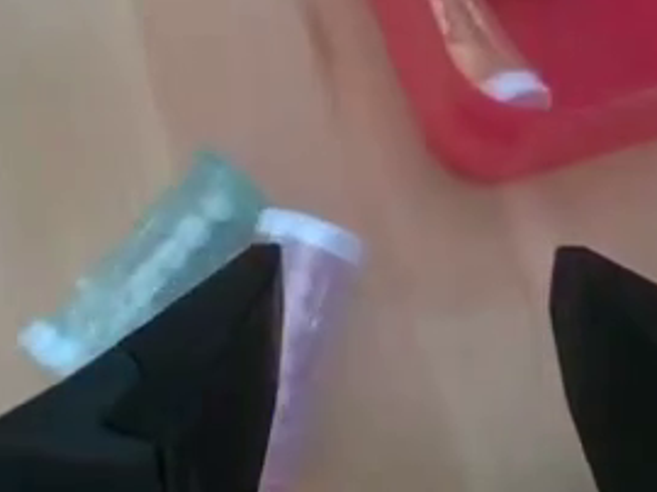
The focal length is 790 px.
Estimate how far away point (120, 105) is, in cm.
22.0
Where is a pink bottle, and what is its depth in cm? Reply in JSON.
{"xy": [302, 334], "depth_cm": 18.4}
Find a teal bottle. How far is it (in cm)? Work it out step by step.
Position in the image: (142, 264)
Edge pixels: (51, 371), (247, 177)
Span in the image = √((247 - 51)² + (371 - 177)²) = 276 px
Real span ≈ 6.5 cm
Depth = focal length · real span / span in the image = 790 · 6.5 / 276 = 18.6 cm
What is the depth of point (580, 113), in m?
0.166
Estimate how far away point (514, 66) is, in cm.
20.9
